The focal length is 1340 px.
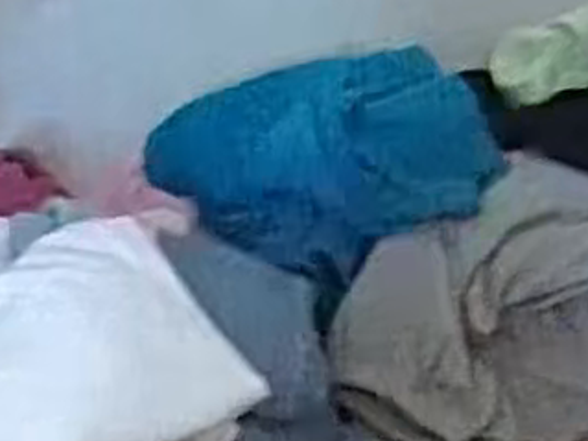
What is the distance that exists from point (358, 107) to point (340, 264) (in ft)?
0.45

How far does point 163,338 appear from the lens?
87.8 cm

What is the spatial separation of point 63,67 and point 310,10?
0.911ft

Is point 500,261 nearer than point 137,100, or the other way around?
point 500,261

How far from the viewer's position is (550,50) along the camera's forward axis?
1.21m

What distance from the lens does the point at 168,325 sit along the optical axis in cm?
88.5

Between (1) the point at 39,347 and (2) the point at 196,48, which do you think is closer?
(1) the point at 39,347

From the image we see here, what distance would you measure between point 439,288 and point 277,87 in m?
0.24

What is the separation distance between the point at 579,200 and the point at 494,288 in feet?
0.34

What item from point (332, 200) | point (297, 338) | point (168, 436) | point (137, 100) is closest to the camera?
point (168, 436)

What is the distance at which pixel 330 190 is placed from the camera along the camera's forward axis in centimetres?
109.4

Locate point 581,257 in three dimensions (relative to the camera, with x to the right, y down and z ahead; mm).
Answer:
(239, 31, 1110)

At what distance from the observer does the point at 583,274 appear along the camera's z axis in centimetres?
110.9

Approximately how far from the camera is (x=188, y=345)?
873 millimetres

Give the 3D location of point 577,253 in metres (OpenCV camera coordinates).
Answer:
(0.236, 0.028, 1.109)

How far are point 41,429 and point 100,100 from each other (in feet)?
2.10

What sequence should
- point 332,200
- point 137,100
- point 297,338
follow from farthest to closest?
point 137,100 → point 332,200 → point 297,338

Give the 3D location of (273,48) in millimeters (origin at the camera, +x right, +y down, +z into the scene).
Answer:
(-22, -188, 1481)

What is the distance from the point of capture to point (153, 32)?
1.44 m

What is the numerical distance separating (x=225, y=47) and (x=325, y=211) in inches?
16.91

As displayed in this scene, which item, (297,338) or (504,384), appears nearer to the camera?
(297,338)

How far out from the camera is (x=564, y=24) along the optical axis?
1200mm

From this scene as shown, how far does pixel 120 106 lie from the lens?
143.5 cm
